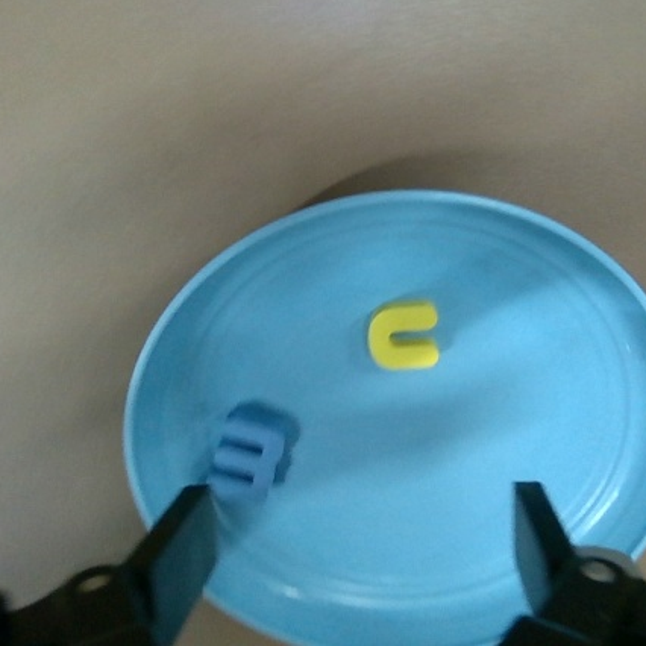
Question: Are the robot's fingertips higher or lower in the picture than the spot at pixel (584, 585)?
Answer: In the picture, the robot's fingertips appear higher than the spot at pixel (584, 585).

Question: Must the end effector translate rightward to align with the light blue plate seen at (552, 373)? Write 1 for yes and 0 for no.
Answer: 1

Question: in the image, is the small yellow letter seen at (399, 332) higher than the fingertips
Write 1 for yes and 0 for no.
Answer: 1.

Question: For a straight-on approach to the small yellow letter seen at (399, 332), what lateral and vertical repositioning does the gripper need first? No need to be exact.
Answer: Slide 1 cm right and 4 cm up.

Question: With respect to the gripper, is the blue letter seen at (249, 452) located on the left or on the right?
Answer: For the blue letter seen at (249, 452), it's left.

